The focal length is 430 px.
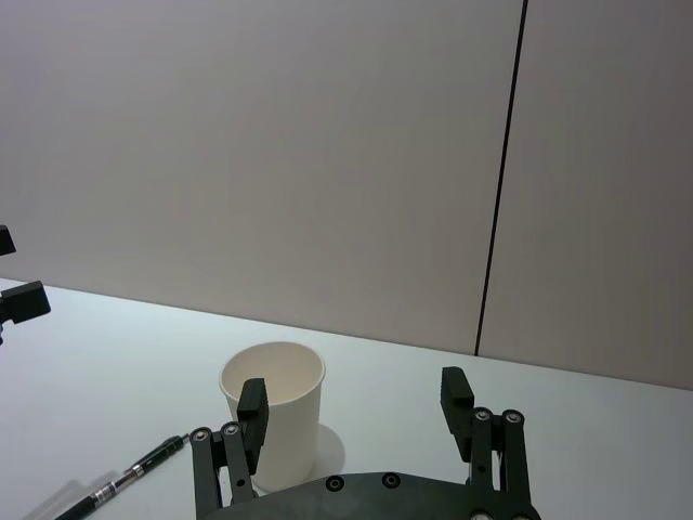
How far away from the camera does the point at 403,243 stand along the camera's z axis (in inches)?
21.29

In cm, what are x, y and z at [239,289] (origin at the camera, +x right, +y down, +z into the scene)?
(-15.7, 4.4, 64.4)

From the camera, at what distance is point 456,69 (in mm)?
448

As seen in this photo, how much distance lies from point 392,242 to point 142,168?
372 mm

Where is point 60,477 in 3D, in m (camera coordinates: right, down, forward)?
(-0.272, 0.208, 0.404)

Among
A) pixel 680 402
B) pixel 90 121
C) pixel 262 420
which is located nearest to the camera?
pixel 262 420

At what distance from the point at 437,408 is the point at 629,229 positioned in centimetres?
28.8

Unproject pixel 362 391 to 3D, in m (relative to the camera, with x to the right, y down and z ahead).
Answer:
(0.022, 0.158, 0.512)

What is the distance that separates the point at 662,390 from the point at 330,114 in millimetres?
519

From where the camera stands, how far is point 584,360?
1.741ft

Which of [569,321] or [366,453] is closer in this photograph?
[366,453]

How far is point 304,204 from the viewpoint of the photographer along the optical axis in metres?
0.560

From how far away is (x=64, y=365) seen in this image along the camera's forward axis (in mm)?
548

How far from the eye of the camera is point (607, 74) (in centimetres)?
41.0

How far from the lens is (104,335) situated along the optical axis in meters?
0.607

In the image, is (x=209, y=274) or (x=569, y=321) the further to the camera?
(x=209, y=274)

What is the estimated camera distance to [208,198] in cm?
59.8

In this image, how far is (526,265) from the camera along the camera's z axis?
1.659 ft

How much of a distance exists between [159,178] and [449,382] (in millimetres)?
567

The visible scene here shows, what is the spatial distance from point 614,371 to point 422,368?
23.5 centimetres

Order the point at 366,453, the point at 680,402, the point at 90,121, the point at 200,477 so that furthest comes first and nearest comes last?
the point at 90,121, the point at 680,402, the point at 366,453, the point at 200,477

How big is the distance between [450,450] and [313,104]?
0.413 m
